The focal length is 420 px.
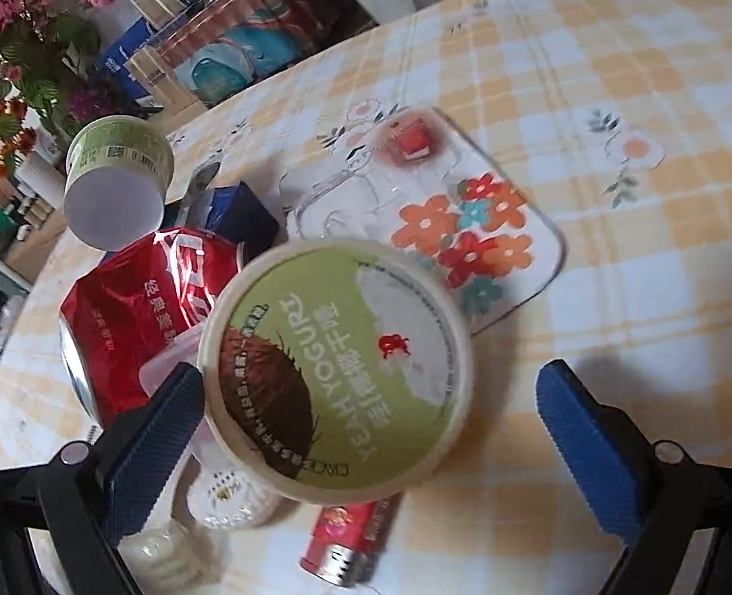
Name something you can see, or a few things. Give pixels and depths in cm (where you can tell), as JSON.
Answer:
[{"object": "red lighter", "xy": [352, 535], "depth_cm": 12.5}, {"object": "clear flowered plastic pack", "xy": [439, 217]}, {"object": "yogurt tub", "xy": [338, 366], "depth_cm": 12.0}]

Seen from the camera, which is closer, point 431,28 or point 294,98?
point 431,28

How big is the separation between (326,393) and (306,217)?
0.137m

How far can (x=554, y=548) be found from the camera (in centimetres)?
10.1

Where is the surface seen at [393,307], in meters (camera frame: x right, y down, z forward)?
(0.008, 0.003, 0.127)

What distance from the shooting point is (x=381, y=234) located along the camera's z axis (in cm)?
19.6

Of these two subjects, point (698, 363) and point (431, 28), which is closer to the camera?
point (698, 363)

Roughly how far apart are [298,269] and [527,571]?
11.9 centimetres

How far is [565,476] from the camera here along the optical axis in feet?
0.366

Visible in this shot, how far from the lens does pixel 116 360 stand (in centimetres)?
14.7

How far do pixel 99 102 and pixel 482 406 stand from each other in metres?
1.140

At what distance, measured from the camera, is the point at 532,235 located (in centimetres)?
15.9

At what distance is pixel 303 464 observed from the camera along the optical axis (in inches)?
4.37

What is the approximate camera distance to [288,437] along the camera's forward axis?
11.2 centimetres

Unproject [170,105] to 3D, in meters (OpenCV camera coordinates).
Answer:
(-0.416, -0.393, 0.736)

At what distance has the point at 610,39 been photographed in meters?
0.202

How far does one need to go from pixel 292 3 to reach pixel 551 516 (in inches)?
22.31

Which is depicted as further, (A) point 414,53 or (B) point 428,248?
(A) point 414,53
